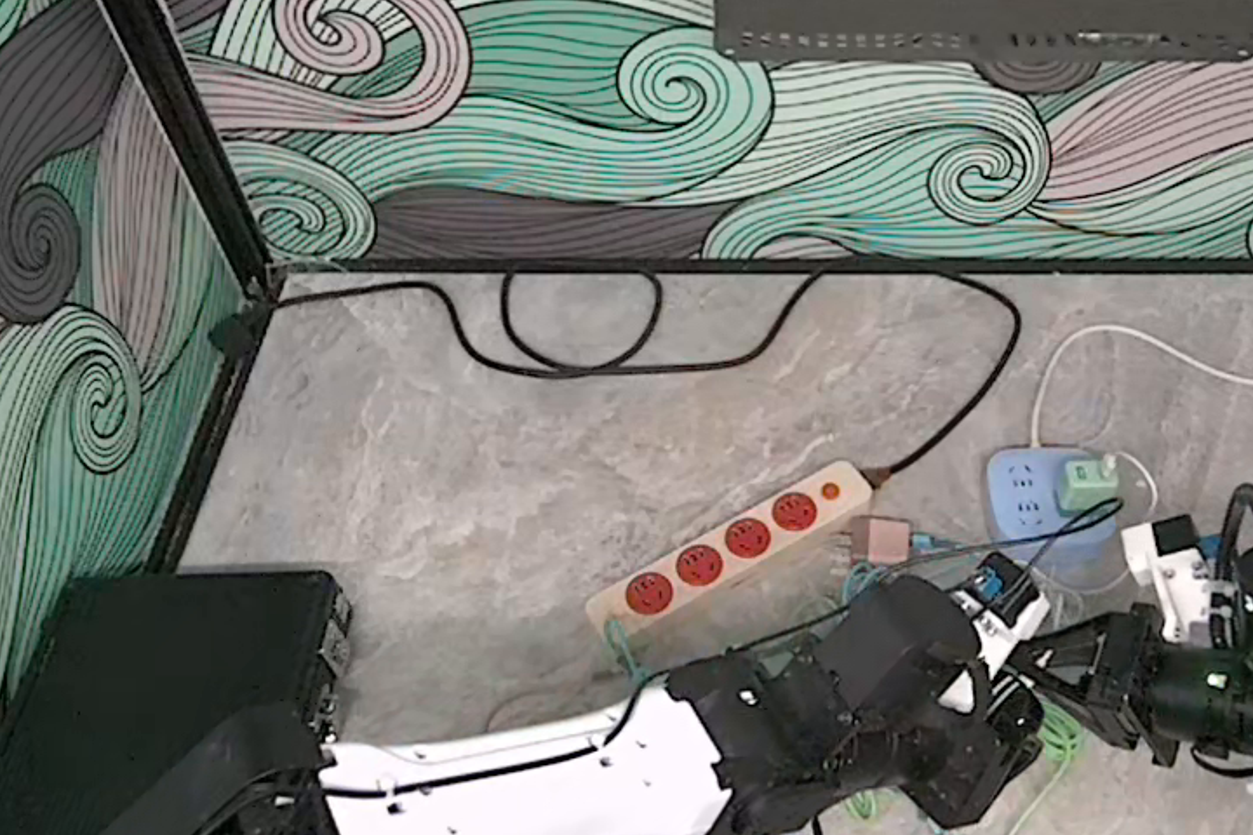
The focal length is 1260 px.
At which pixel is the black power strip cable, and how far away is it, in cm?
(557, 315), 120.8 cm
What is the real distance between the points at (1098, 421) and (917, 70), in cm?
34.9
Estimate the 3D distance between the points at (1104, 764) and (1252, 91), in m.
0.61
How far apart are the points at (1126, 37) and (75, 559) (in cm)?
89.2
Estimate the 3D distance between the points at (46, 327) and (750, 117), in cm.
59.6
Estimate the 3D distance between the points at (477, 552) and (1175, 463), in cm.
59.3
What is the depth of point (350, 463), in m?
1.09
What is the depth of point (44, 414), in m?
0.95
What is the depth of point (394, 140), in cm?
116.0
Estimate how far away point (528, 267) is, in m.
1.23
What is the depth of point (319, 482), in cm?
107.8
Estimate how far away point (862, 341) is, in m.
1.18
